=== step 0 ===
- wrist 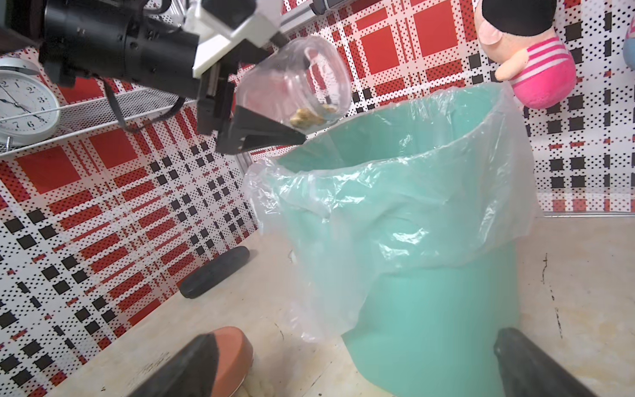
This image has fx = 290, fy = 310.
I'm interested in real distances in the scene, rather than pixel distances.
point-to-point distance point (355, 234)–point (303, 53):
16.3 centimetres.
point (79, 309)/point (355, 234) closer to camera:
Point (355, 234).
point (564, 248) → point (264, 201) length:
44.4 centimetres.
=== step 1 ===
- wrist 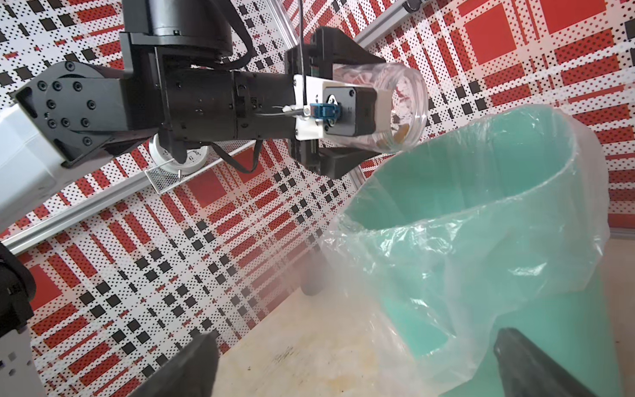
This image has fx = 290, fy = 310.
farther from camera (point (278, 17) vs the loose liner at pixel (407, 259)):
Point (278, 17).
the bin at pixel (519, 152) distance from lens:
29.5 centimetres.
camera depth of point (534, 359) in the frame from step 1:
7.3 centimetres.
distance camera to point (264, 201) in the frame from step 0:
24.8 centimetres.
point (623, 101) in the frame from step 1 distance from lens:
35.2 centimetres.
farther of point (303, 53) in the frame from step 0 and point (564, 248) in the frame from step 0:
Point (564, 248) in the frame from step 0.
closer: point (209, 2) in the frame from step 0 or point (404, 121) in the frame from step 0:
Point (209, 2) in the frame from step 0.
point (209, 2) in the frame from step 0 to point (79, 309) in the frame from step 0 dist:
71.8 centimetres.
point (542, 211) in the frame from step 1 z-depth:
15.0 centimetres.
